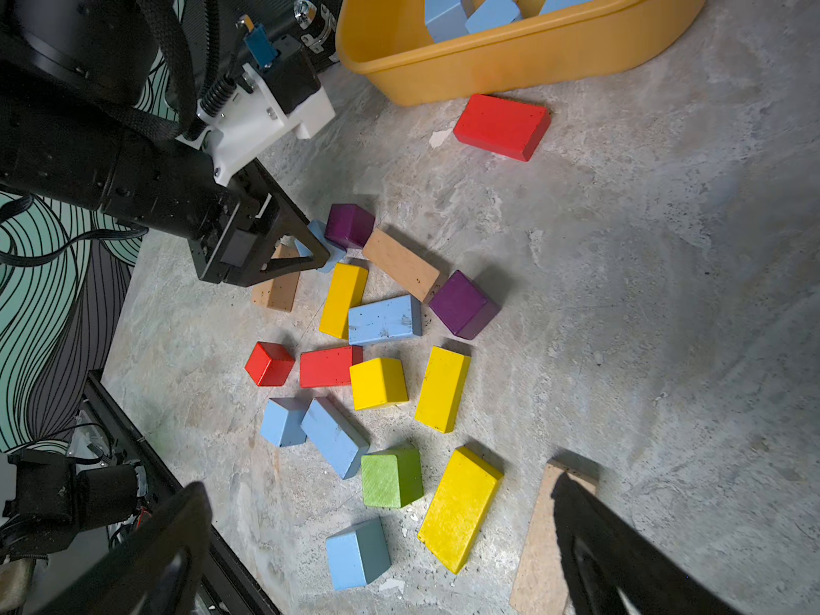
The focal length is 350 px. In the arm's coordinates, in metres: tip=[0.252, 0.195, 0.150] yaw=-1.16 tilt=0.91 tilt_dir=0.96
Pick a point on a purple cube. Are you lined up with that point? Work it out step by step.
Purple cube: at (465, 308)
Spot straight below the gripper: (508, 450)
Gap right in the picture ≈ -0.011 m
Gap up in the picture ≈ 0.080 m
Picture right, in the arm's axes = (cos(yaw), sin(yaw)) = (cos(-1.16), sin(-1.16)) = (0.399, -0.917)
Picture up, in the arm's axes = (-sin(yaw), cos(yaw)) = (0.917, 0.399)
Move = gap right × picture right + gap up × picture up = -0.011 × (0.399, -0.917) + 0.080 × (0.917, 0.399) = (0.069, 0.042) m
Goal = tip + move = (0.252, 0.195) + (0.069, 0.042) = (0.321, 0.237) m
Length of the move = √(0.069² + 0.042²) = 0.081 m
Lined up (within 0.02 m)? 0.081 ≥ 0.02, so no
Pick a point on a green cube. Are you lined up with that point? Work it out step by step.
Green cube: at (389, 468)
Spot straight below the gripper: (508, 450)
Gap right in the picture ≈ -0.069 m
Gap up in the picture ≈ -0.013 m
Picture right, in the arm's axes = (cos(yaw), sin(yaw)) = (cos(-1.16), sin(-1.16)) = (0.399, -0.917)
Picture up, in the arm's axes = (-sin(yaw), cos(yaw)) = (0.917, 0.399)
Move = gap right × picture right + gap up × picture up = -0.069 × (0.399, -0.917) + (-0.013) × (0.917, 0.399) = (-0.039, 0.058) m
Goal = tip + move = (0.252, 0.195) + (-0.039, 0.058) = (0.213, 0.253) m
Length of the move = √((-0.039)² + 0.058²) = 0.070 m
Lined up (within 0.02 m)? 0.070 ≥ 0.02, so no
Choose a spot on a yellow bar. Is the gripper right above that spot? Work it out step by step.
Yellow bar: at (349, 278)
Spot straight below the gripper: (508, 450)
Gap right in the picture ≈ -0.114 m
Gap up in the picture ≈ 0.123 m
Picture right, in the arm's axes = (cos(yaw), sin(yaw)) = (cos(-1.16), sin(-1.16)) = (0.399, -0.917)
Picture up, in the arm's axes = (-sin(yaw), cos(yaw)) = (0.917, 0.399)
Move = gap right × picture right + gap up × picture up = -0.114 × (0.399, -0.917) + 0.123 × (0.917, 0.399) = (0.067, 0.154) m
Goal = tip + move = (0.252, 0.195) + (0.067, 0.154) = (0.319, 0.349) m
Length of the move = √(0.067² + 0.154²) = 0.168 m
Lined up (within 0.02 m)? 0.168 ≥ 0.02, so no
